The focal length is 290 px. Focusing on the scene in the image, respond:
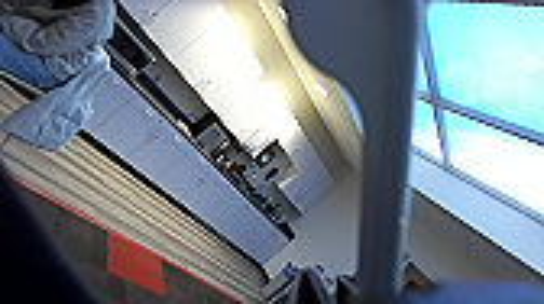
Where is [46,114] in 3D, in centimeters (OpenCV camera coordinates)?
(-124.9, -25.7, 163.4)

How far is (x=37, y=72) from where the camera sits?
157.7cm

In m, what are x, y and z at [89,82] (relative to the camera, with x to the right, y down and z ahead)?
(-1.099, -0.478, 1.779)

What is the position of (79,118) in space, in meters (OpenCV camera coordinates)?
(-1.141, -0.255, 1.752)

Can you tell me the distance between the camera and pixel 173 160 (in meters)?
4.648

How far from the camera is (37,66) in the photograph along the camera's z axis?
1.560m

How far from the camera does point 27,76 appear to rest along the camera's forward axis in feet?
5.127

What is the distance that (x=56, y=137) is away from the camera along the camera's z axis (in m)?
1.729

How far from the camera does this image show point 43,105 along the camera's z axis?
1.619 m

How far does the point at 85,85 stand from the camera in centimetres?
175.9

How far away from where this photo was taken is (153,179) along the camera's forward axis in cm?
461.3

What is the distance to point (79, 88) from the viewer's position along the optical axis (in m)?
1.732
